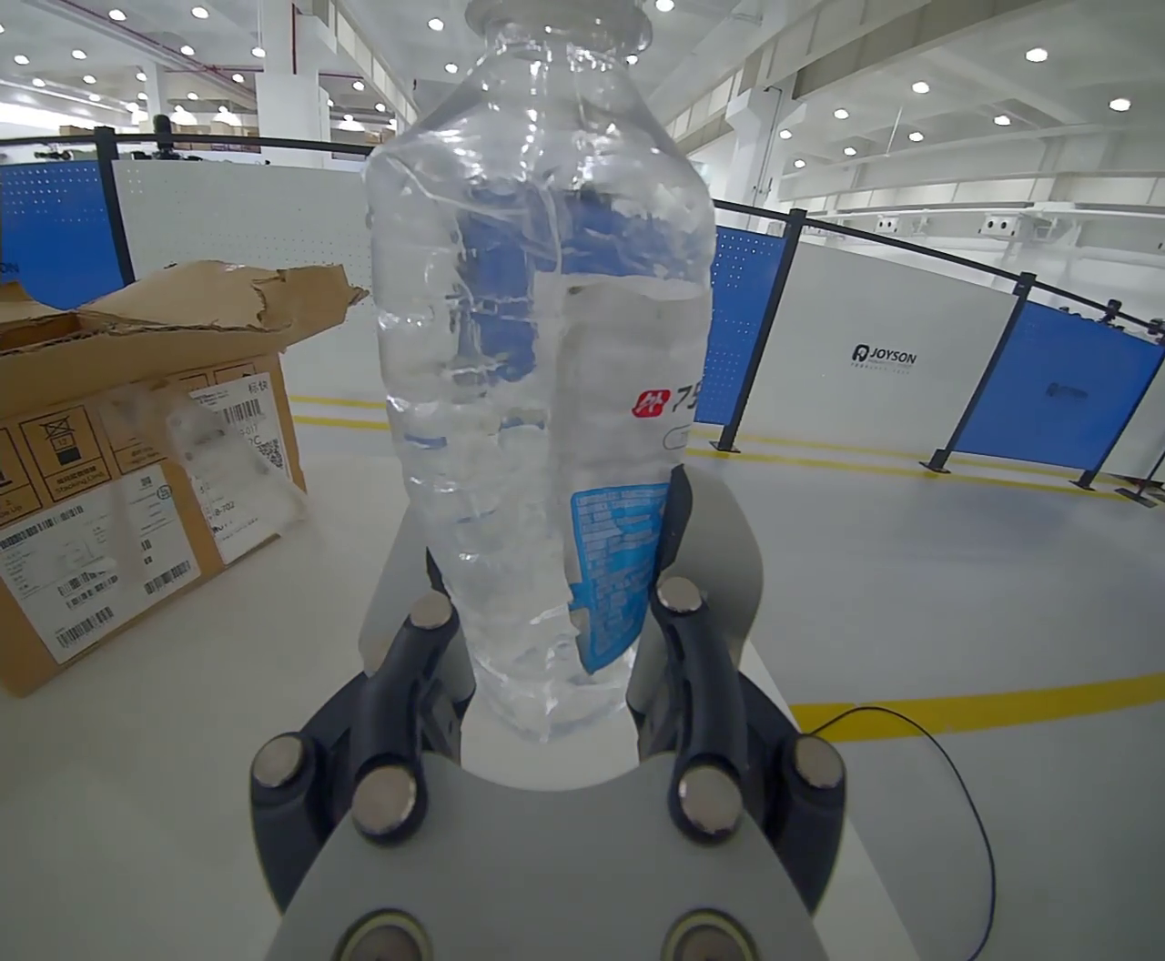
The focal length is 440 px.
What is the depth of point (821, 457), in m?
2.288
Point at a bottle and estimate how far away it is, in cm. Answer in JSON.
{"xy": [538, 300], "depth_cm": 7.1}
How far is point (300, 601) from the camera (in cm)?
32.2
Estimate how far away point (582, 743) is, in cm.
25.9
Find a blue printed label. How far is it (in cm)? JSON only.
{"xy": [615, 546], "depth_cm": 9.4}
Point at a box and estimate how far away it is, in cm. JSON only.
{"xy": [144, 363], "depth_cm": 22.9}
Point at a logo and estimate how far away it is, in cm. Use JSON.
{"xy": [882, 356], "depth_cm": 222.0}
